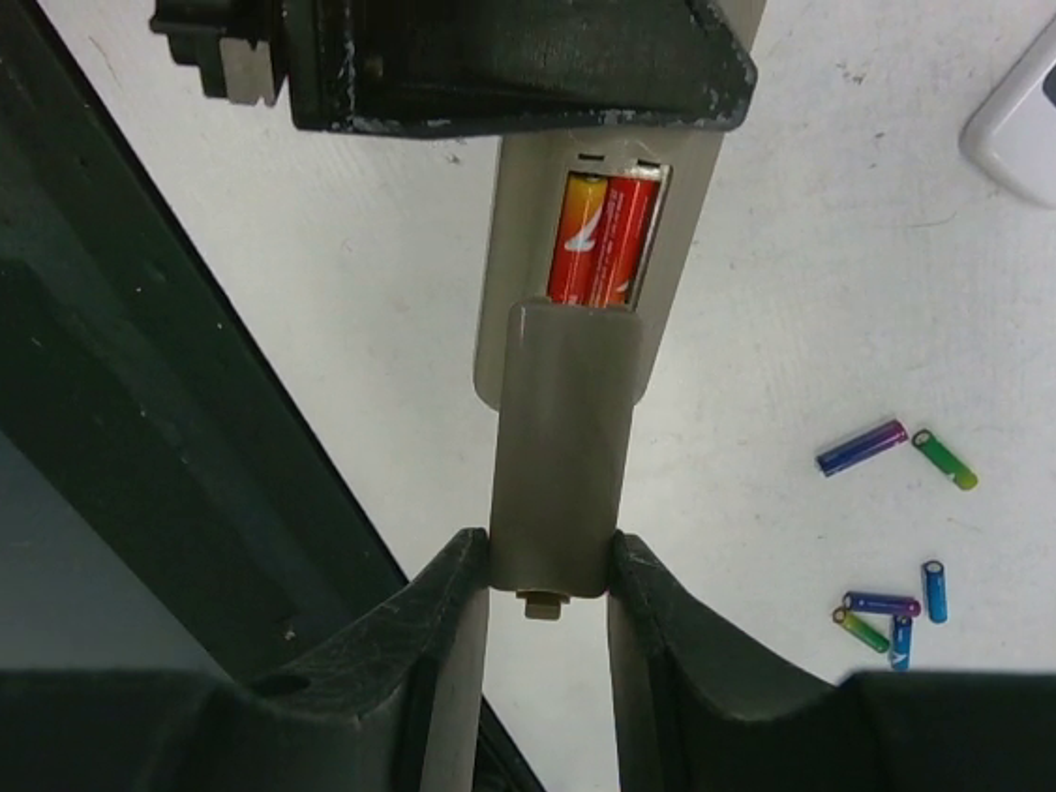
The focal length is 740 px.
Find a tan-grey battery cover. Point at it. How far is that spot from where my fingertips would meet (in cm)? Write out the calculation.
Where the fingertips would meet: at (546, 541), depth ≈ 14.9 cm
Tan-grey battery cover: at (561, 441), depth ≈ 13.5 cm
Ahead = object depth − fingertip depth = 13.5 − 14.9 = -1.4 cm
Right of the fingertips ≈ 0.3 cm
Down from the fingertips ≈ -2.0 cm
Straight-line distance = √(ahead² + right² + down²) = √((-1.4)² + 0.3² + (-2.0)²) = 2.5 cm
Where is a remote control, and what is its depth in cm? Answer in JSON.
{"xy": [516, 282], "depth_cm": 17.5}
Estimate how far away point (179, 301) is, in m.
0.318
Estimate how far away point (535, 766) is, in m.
0.519
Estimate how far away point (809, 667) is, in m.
0.461
